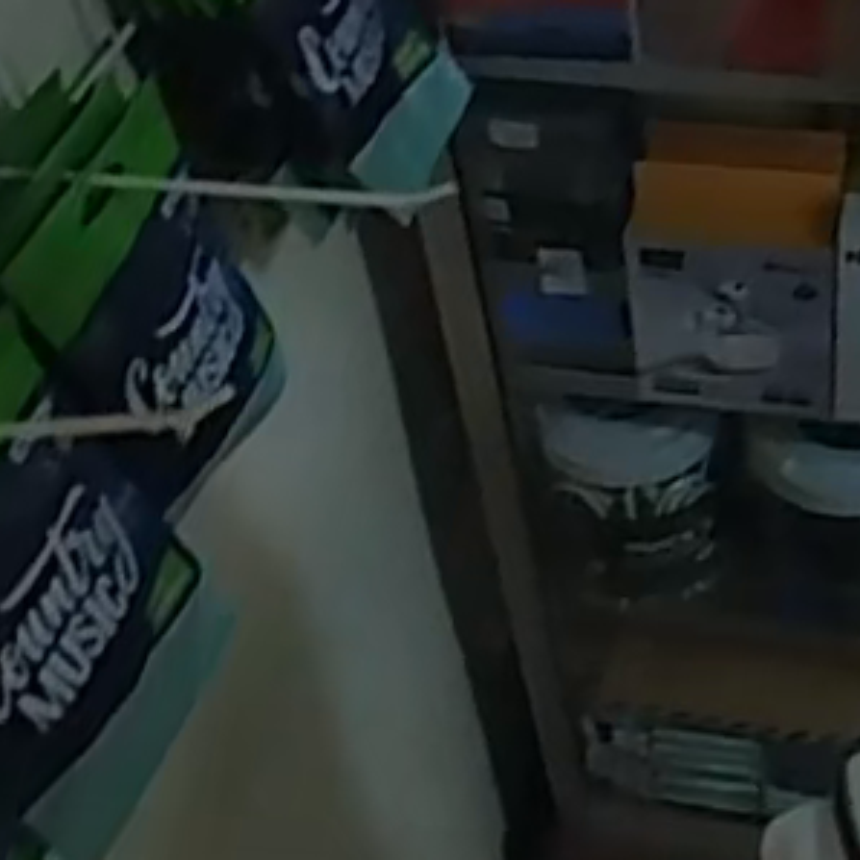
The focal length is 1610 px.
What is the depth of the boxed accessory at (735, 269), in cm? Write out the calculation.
Edge pixels: (739, 125), (739, 410)
True span ≈ 15.3 cm
Span in the image = 410 - 125 = 285 px
Depth = focal length × true span / span in the image = 1610 × 15.3 / 285 = 86.4 cm
